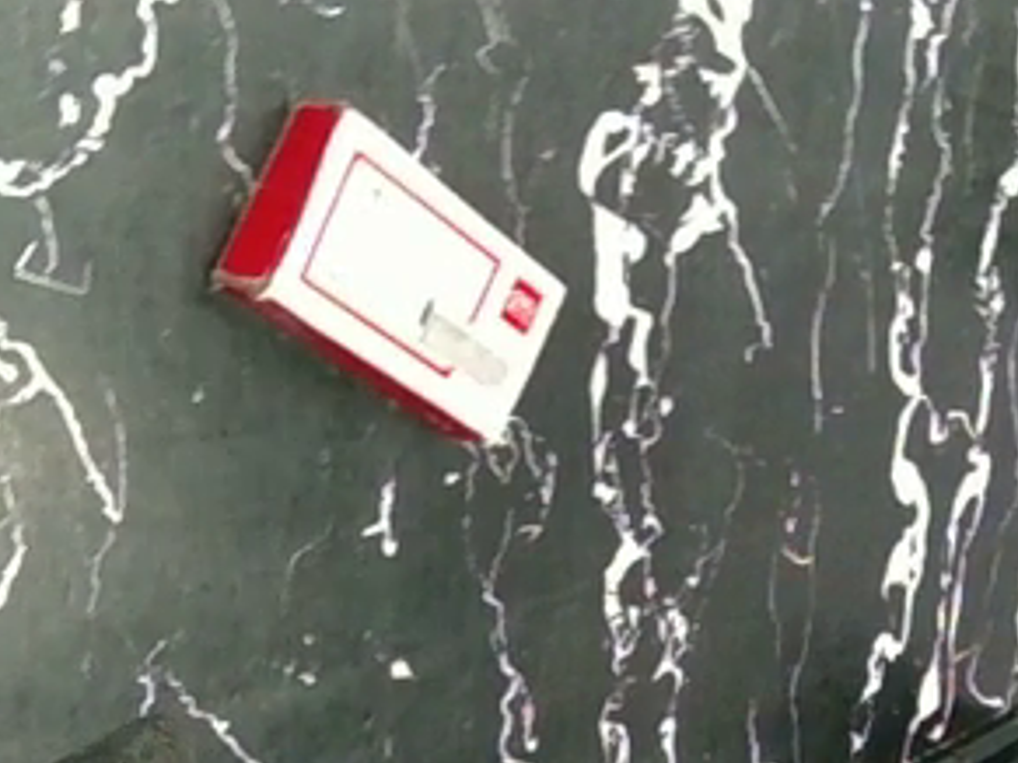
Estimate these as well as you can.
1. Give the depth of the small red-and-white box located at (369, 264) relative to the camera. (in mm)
I'd say 277 mm.
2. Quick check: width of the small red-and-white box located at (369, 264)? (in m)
About 0.040 m across.
